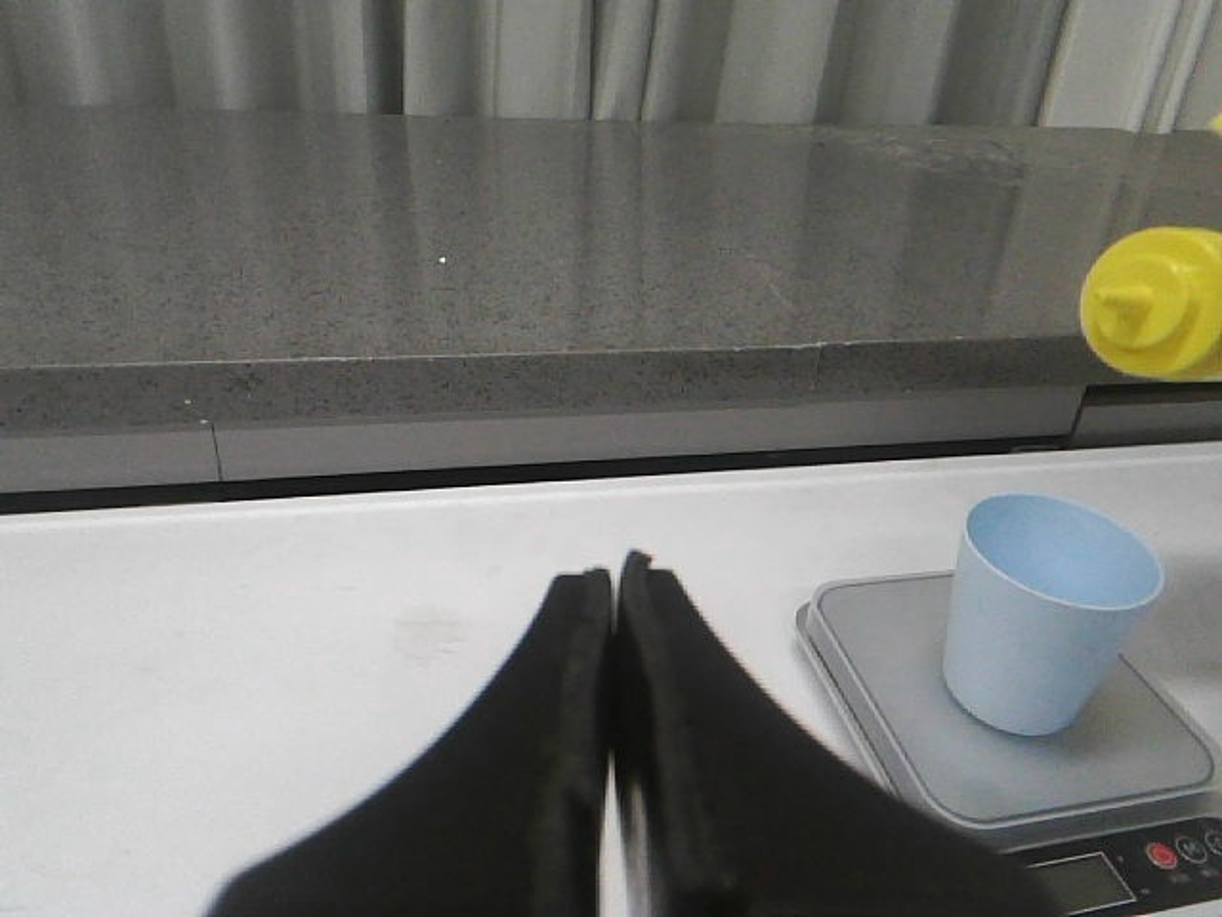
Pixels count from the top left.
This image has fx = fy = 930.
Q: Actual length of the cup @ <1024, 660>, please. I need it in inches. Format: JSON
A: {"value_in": 3.9}
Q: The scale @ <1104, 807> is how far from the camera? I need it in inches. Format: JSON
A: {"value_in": 14.7}
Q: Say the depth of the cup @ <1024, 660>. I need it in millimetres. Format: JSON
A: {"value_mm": 371}
